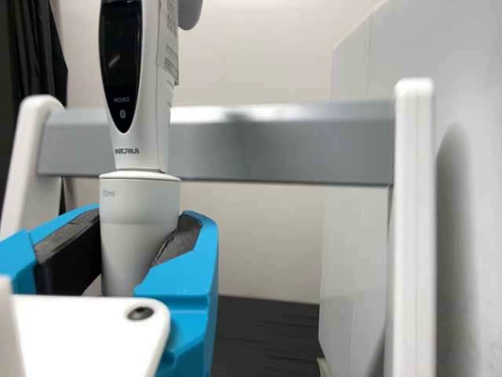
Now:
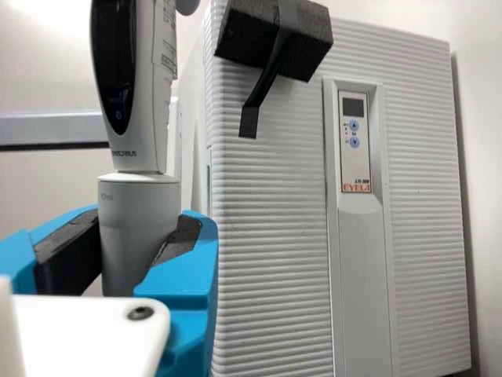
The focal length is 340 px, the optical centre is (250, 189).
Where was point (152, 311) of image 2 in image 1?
on the gripper
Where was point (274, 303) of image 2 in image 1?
out of view
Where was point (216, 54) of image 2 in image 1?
out of view
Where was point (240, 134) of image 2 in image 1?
out of view
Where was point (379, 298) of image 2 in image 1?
out of view
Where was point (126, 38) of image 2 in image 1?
on the gripper
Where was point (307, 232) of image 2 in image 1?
out of view
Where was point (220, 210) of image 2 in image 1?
out of view
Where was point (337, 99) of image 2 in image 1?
out of view
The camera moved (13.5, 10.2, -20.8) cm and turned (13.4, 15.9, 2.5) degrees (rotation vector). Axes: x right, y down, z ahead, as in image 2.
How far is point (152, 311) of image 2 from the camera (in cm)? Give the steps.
In image 1: it moves with the camera, so can't triangulate
Depth ≈ 6.6 cm
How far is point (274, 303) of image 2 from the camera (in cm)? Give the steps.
In image 1: out of view, so can't triangulate
Depth ≈ 35.3 cm
